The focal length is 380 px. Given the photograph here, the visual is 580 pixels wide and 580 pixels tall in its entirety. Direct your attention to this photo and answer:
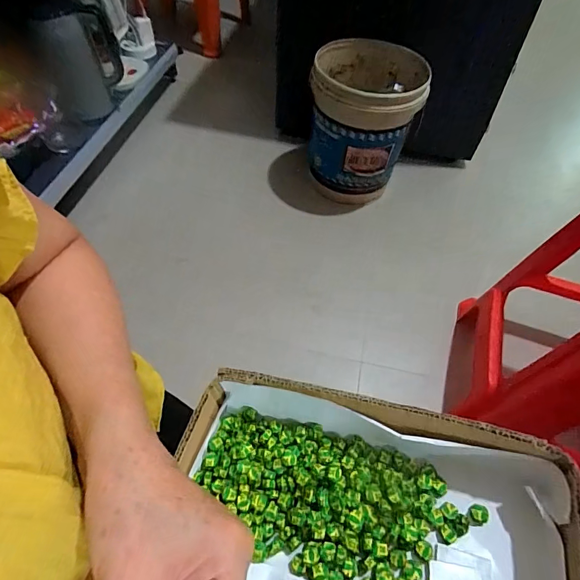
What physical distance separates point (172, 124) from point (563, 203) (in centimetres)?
118.5

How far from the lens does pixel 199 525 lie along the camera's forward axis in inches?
6.77

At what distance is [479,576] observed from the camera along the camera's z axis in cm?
26.6

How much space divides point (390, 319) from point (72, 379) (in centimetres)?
76.2

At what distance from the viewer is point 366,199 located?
104.5 centimetres

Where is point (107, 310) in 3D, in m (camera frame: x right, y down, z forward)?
(-0.130, 0.015, 0.269)

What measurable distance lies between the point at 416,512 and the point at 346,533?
0.187ft

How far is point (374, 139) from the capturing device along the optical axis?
2.843 feet

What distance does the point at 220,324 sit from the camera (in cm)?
95.7

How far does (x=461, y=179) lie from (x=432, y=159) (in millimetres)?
110

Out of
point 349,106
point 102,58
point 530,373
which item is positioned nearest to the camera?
point 530,373

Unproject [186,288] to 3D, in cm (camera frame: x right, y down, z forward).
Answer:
(-25.5, -0.3, 93.1)

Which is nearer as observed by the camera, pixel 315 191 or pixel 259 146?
pixel 315 191

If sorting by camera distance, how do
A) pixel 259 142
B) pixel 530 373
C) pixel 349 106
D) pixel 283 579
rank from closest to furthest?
pixel 283 579
pixel 530 373
pixel 349 106
pixel 259 142

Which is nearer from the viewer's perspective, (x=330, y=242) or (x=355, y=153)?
(x=355, y=153)

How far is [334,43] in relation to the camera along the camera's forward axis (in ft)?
2.850

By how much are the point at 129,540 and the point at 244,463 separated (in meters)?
0.164

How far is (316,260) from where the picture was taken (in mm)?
996

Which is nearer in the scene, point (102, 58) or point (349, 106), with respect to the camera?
point (349, 106)

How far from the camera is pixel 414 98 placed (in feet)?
2.642

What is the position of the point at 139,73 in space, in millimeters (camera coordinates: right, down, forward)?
(-452, -649, 1130)

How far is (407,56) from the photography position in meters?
0.871

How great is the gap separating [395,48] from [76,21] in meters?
0.760
